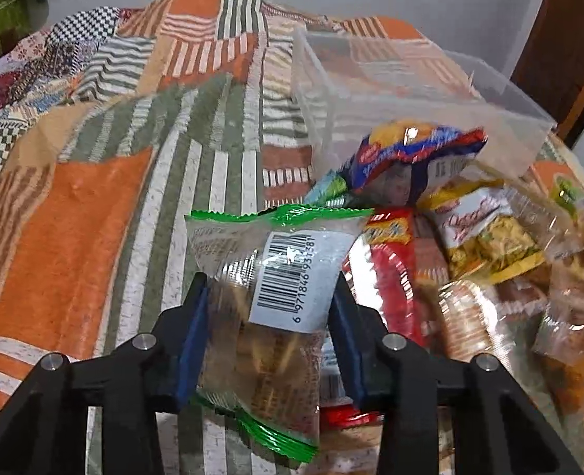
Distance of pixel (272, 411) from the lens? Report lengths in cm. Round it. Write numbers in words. eleven centimetres
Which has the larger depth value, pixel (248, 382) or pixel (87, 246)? pixel (87, 246)
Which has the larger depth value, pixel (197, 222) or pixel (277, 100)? pixel (277, 100)
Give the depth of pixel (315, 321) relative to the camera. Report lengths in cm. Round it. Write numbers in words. ten centimetres
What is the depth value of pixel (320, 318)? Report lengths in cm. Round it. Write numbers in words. ten centimetres
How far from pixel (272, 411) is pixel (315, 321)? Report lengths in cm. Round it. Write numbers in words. four centimetres
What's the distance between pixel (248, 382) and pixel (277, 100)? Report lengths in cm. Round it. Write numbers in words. thirty-one centimetres
